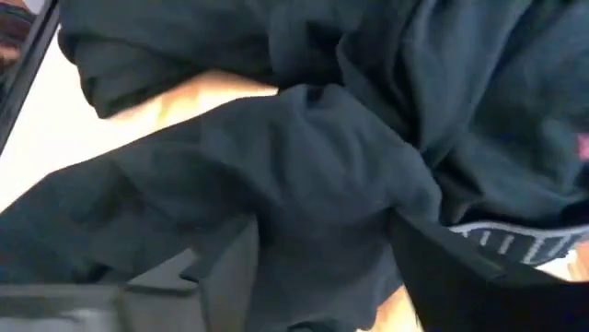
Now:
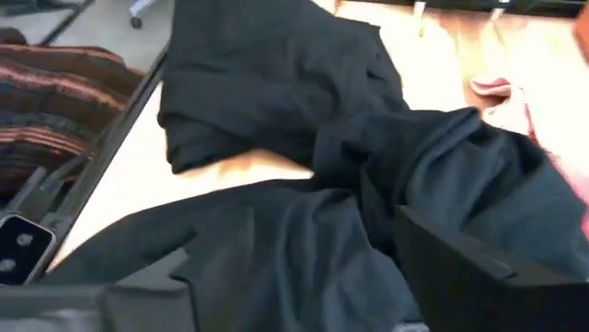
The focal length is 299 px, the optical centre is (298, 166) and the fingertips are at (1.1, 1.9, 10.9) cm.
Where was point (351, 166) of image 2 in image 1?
[322, 58]
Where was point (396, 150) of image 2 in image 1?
[380, 13]
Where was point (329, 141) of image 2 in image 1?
[286, 26]
